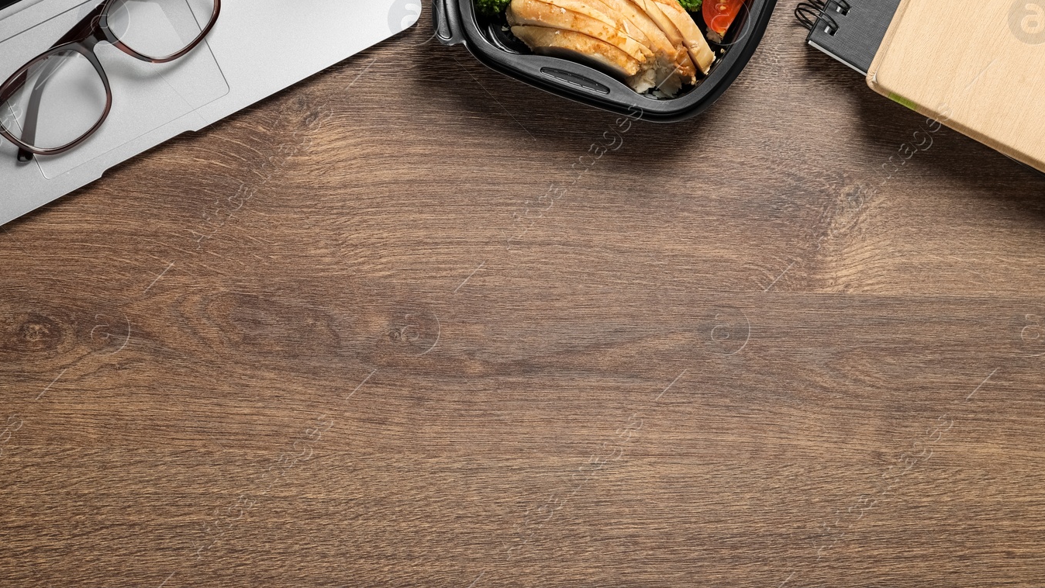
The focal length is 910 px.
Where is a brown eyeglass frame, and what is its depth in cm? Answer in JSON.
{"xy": [97, 36], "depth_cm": 45.2}
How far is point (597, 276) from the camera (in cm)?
48.3
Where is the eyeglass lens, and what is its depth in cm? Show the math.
Pixel: (54, 102)
Edge pixels: (10, 133), (95, 69)
Size in pixels = √((95 - 10)² + (133 - 69)²) = 106 px
Real size ≈ 5.4 cm
Depth = focal length × real size / size in pixels = 910 × 5.4 / 106 = 46.4 cm
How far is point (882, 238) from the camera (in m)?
0.486
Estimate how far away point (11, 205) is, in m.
0.462
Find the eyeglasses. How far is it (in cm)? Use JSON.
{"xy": [77, 70], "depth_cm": 46.1}
